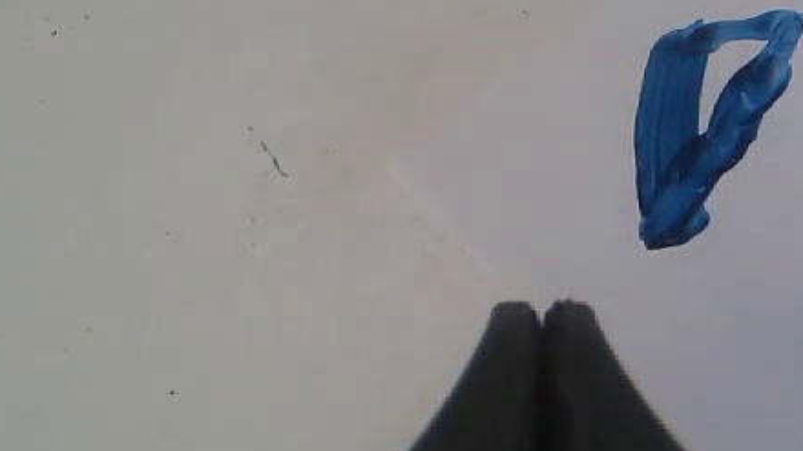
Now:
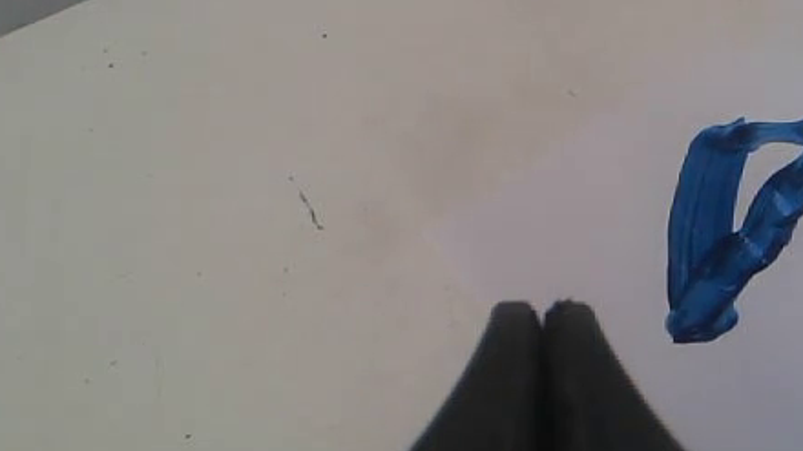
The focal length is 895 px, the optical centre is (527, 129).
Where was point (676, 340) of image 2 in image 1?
[649, 247]
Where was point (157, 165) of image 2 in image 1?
[113, 129]
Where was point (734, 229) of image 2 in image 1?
[700, 131]
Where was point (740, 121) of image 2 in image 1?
[698, 22]
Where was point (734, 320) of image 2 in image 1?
[706, 221]
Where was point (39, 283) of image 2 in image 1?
[6, 259]
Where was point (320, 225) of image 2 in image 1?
[284, 172]
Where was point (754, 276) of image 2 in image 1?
[723, 176]
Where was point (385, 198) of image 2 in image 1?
[348, 138]
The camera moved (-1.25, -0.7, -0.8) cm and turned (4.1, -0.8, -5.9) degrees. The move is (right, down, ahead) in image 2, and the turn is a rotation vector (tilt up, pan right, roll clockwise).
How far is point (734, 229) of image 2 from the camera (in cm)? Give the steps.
Match in image 1: (700, 131)
Lens distortion: small
Corrected for the turn = (700, 131) rotated by (-4.1, 0.8, 5.9) degrees = (709, 214)
Disparity in x = 709 - 734 = -25 px
Pixels from centre = 709 - 527 = 182 px
Depth = (focal length * move right - pixels from centre * move ahead) / disparity = (895 * (-1.25) - 182 * (-0.8)) / (-25) = (-1118.75 - (-145.6)) / (-25) = -973.15 / (-25) = 38.9 cm
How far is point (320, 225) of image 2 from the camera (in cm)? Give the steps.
Match in image 1: (284, 172)
Lens distortion: small
Corrected for the turn = (284, 172) rotated by (-4.1, 0.8, 5.9) degrees = (290, 211)
Disparity in x = 290 - 320 = -30 px
Pixels from centre = 290 - 527 = -237 px
Depth = (focal length * move right - pixels from centre * move ahead) / disparity = (895 * (-1.25) - (-237) * (-0.8)) / (-30) = (-1118.75 - 189.6) / (-30) = -1308.35 / (-30) = 43.6 cm
